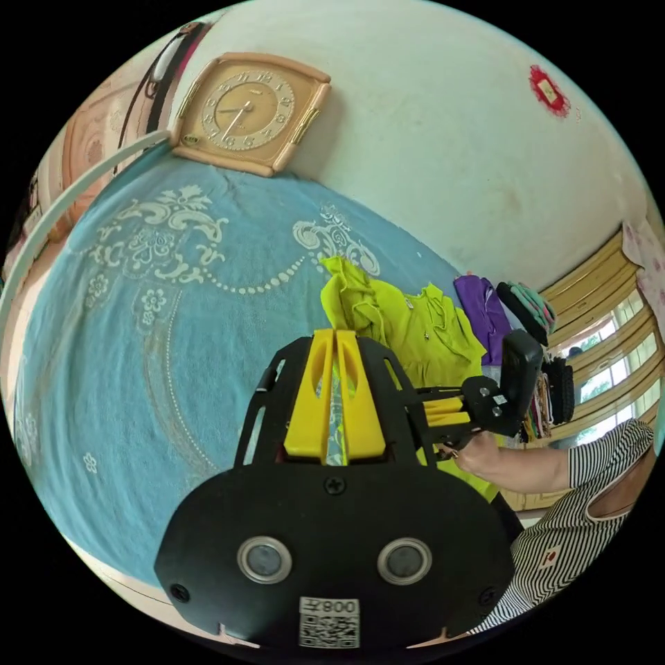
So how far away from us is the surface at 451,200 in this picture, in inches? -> 22.3 inches
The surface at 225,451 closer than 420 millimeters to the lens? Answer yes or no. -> yes
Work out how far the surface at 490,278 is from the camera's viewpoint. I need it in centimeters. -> 96.4 centimeters
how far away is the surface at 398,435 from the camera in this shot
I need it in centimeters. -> 6.5 centimeters
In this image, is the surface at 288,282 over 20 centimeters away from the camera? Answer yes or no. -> yes
